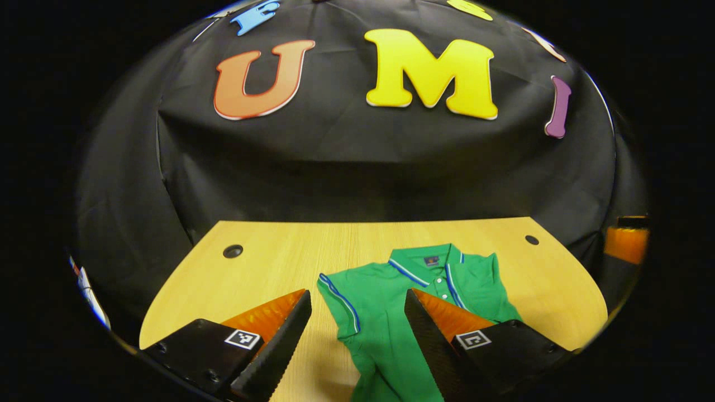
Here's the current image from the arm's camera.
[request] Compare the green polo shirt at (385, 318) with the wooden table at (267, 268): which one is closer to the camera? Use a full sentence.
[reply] In the depth comparison of the green polo shirt at (385, 318) and the wooden table at (267, 268), the closer one is the green polo shirt.
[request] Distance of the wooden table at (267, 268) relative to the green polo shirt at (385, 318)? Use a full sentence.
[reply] The distance separating the green polo shirt at (385, 318) and the wooden table at (267, 268) is roughly 23.4 centimeters.
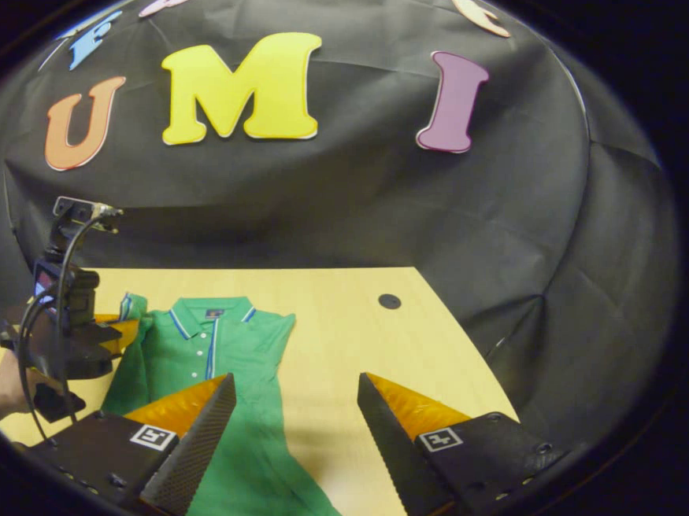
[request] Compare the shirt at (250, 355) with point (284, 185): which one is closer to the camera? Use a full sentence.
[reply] In the depth comparison of the shirt at (250, 355) and point (284, 185), the closer one is the shirt at (250, 355).
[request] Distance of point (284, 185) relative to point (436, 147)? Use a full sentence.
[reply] The distance separating point (436, 147) and point (284, 185) is roughly 34.7 centimeters.
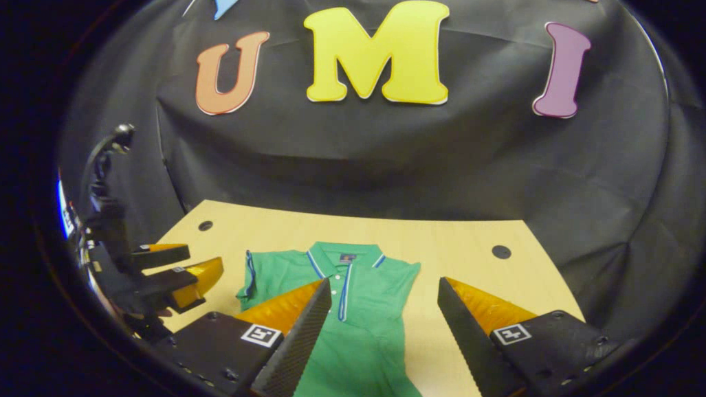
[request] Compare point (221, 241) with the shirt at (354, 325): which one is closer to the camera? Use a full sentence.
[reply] In the depth comparison of point (221, 241) and the shirt at (354, 325), the closer one is the shirt at (354, 325).
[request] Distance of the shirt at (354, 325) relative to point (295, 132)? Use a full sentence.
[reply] The distance separating point (295, 132) and the shirt at (354, 325) is roughly 52.8 centimeters.
